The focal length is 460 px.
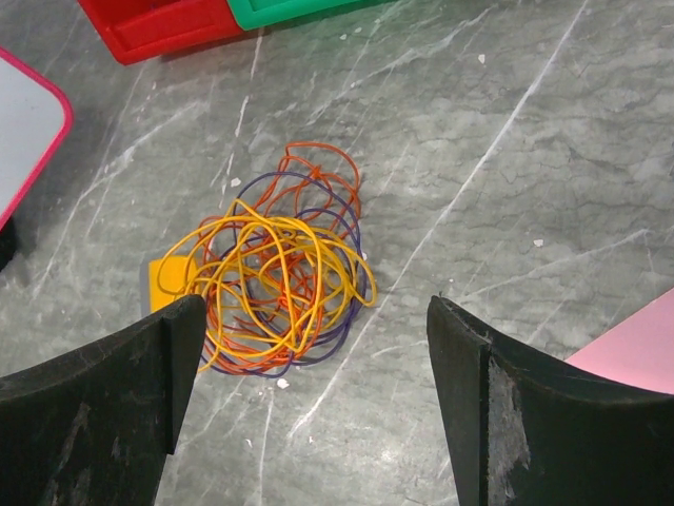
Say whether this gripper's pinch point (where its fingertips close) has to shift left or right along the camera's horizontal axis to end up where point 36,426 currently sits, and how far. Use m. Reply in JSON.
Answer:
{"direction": "left", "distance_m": 0.036}

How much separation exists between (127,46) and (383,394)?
311 millimetres

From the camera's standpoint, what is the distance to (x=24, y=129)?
35.7cm

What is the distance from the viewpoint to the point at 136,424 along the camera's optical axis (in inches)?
3.80

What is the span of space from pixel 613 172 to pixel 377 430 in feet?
0.598

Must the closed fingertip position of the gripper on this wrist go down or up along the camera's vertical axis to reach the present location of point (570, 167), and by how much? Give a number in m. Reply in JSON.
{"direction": "up", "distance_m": 0.061}

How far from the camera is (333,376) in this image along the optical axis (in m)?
0.275

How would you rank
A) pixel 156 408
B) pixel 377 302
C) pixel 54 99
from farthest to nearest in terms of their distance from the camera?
1. pixel 54 99
2. pixel 377 302
3. pixel 156 408

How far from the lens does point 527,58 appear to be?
0.245 m

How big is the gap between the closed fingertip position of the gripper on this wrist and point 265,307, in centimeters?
15.7

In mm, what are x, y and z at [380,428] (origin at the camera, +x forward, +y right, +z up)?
(258, 25, -99)

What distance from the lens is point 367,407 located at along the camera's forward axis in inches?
10.36

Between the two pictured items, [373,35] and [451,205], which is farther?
[373,35]

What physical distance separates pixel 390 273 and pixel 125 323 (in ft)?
0.734

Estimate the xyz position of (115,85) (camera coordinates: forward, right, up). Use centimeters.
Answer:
(39.8, -19.6, 14.7)

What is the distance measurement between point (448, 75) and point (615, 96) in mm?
87

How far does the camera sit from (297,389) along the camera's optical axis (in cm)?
28.5

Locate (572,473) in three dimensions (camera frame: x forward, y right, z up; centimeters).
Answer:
(6.1, 3.1, -2.9)

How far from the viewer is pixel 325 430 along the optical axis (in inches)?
10.76

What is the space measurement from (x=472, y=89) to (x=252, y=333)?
200 millimetres

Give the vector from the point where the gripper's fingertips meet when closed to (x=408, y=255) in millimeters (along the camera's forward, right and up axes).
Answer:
(113, 48, 16)

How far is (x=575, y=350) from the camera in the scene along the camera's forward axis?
21.9 cm

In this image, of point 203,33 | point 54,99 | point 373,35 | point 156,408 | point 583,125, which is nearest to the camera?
point 156,408

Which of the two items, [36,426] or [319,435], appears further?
[319,435]

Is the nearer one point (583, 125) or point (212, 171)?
point (583, 125)

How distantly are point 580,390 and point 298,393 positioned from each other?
0.759 ft

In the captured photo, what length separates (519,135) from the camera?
24.2 centimetres
